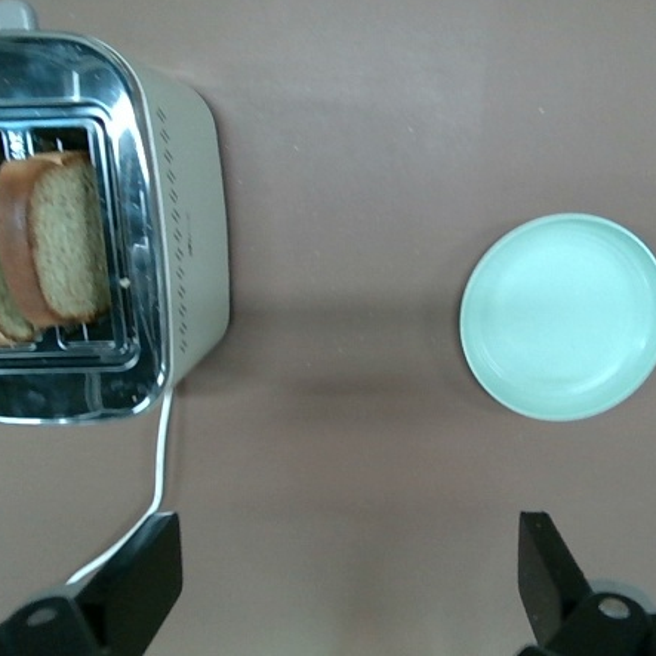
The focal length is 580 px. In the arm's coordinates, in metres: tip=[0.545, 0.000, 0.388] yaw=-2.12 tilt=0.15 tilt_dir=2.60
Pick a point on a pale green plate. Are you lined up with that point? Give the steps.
Pale green plate: pixel (566, 301)
Where the gripper would land: (376, 274)
Gap right in the picture ~ 0.182 m
Gap up in the picture ~ -0.029 m
Picture right, in the arm's axes = (cos(yaw), sin(yaw)) = (cos(-2.12), sin(-2.12)) = (-0.522, -0.853)
Picture up, in the arm's axes = (-sin(yaw), cos(yaw)) = (0.853, -0.522)
Move = gap right * picture right + gap up * picture up = 0.182 * (-0.522, -0.853) + (-0.029) * (0.853, -0.522) = (-0.120, -0.140) m
Target = tip + move = (0.545, 0.000) + (-0.120, -0.140) = (0.425, -0.140) m
Length of the move = sqrt((-0.120)**2 + (-0.140)**2) = 0.184 m
Lined up (within 0.02 m)? 0.184 >= 0.02, so no
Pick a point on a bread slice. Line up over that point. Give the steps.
Bread slice: pixel (49, 227)
Where the gripper would land: (376, 274)
Gap right in the picture ~ -0.187 m
Gap up in the picture ~ 0.071 m
Picture right, in the arm's axes = (cos(yaw), sin(yaw)) = (cos(-2.12), sin(-2.12)) = (-0.522, -0.853)
Picture up, in the arm's axes = (-sin(yaw), cos(yaw)) = (0.853, -0.522)
Move = gap right * picture right + gap up * picture up = -0.187 * (-0.522, -0.853) + 0.071 * (0.853, -0.522) = (0.158, 0.122) m
Target = tip + move = (0.545, 0.000) + (0.158, 0.122) = (0.703, 0.122) m
Length of the move = sqrt(0.158**2 + 0.122**2) = 0.200 m
Already lined up (within 0.02 m)? 0.200 >= 0.02, so no
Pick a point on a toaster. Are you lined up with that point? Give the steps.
Toaster: pixel (14, 92)
Where the gripper would land: (376, 274)
Gap right in the picture ~ -0.208 m
Gap up in the picture ~ 0.149 m
Picture right, in the arm's axes = (cos(yaw), sin(yaw)) = (cos(-2.12), sin(-2.12)) = (-0.522, -0.853)
Picture up, in the arm's axes = (-sin(yaw), cos(yaw)) = (0.853, -0.522)
Move = gap right * picture right + gap up * picture up = -0.208 * (-0.522, -0.853) + 0.149 * (0.853, -0.522) = (0.236, 0.100) m
Target = tip + move = (0.545, 0.000) + (0.236, 0.100) = (0.781, 0.100) m
Length of the move = sqrt(0.236**2 + 0.100**2) = 0.256 m
Lined up (within 0.02 m)? 0.256 >= 0.02, so no
